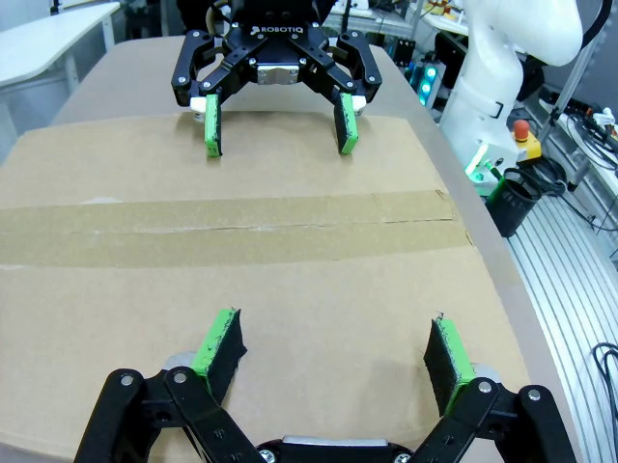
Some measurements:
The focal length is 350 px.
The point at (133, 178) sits 20.9 cm from the camera.
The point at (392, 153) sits 25.5 cm from the camera.
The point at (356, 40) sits 25.4 cm from the camera.
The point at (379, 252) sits 19.5 cm from the camera.
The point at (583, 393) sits 38.2 cm from the camera.
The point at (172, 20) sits 210.6 cm from the camera.
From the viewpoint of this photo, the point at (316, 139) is 25.5 cm away.
